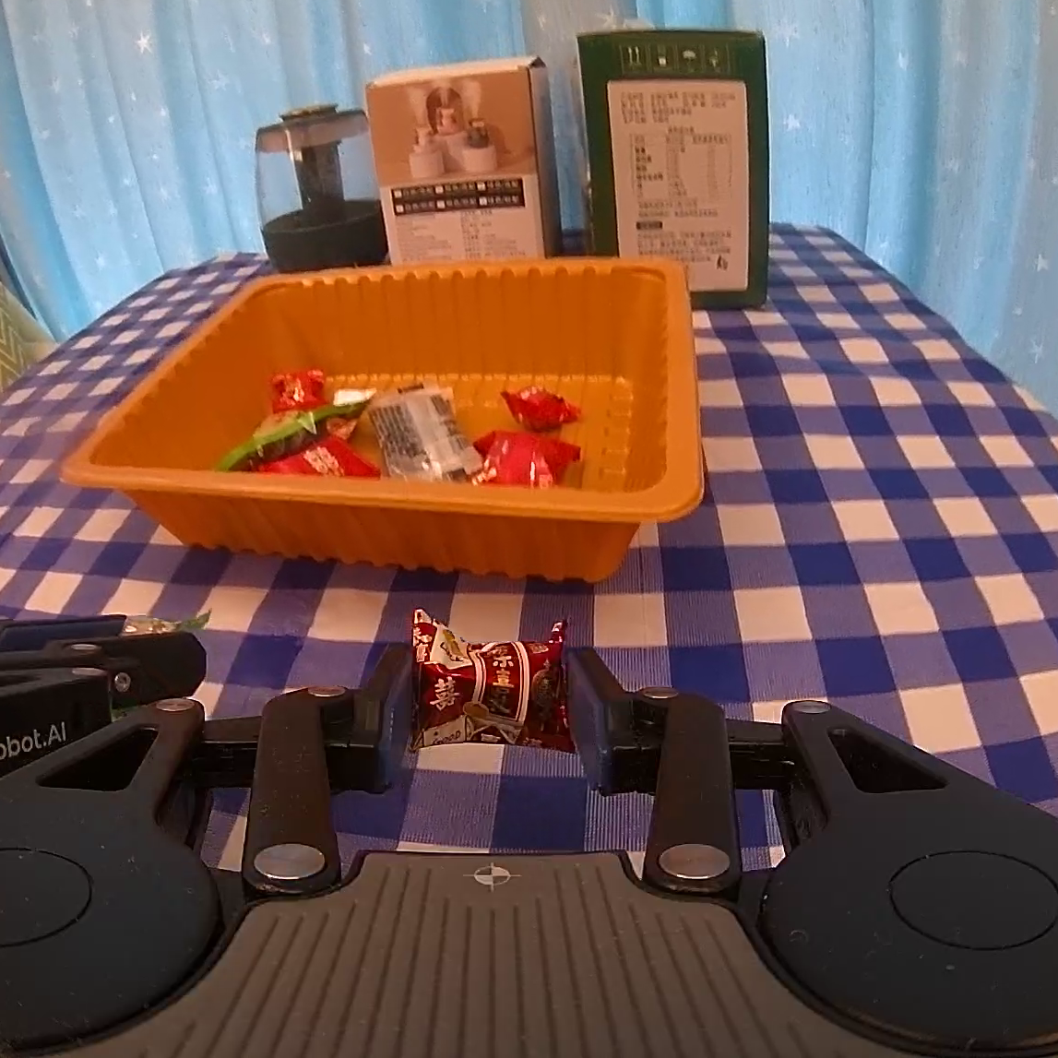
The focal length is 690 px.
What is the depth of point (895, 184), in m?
0.640
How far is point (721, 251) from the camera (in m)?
0.443
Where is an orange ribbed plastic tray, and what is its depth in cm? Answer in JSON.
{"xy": [602, 331], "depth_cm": 37.9}
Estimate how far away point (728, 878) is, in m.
0.055
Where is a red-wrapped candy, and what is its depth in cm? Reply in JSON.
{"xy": [540, 410], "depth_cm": 34.9}
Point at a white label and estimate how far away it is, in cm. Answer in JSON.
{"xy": [679, 136], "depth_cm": 39.8}
